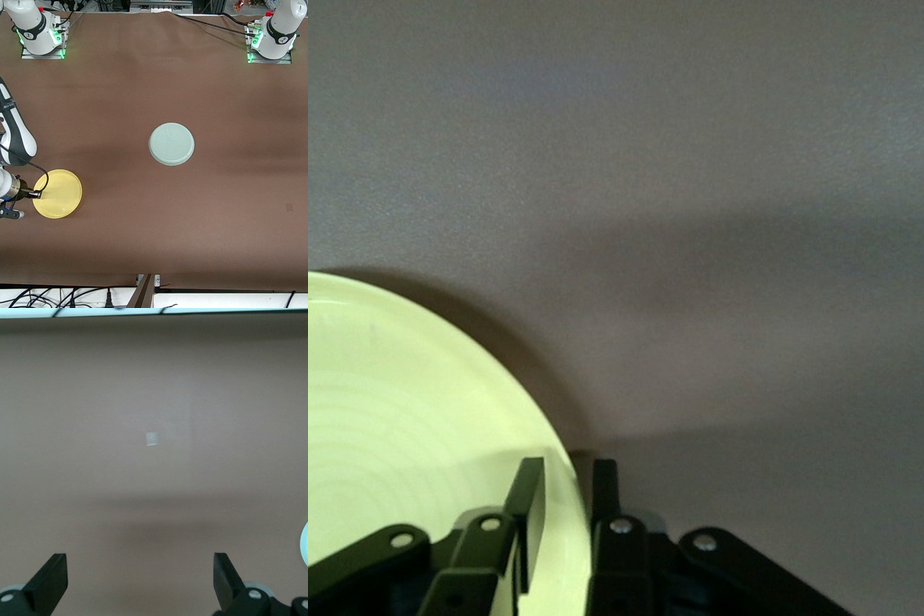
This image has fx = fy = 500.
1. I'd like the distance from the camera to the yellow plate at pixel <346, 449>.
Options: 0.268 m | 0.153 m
0.153 m
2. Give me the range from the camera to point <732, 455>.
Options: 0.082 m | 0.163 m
0.163 m
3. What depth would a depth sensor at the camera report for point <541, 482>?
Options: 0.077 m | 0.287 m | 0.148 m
0.148 m
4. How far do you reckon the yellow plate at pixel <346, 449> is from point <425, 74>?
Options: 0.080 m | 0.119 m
0.119 m
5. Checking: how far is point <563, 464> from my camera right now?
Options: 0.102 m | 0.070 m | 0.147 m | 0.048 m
0.147 m
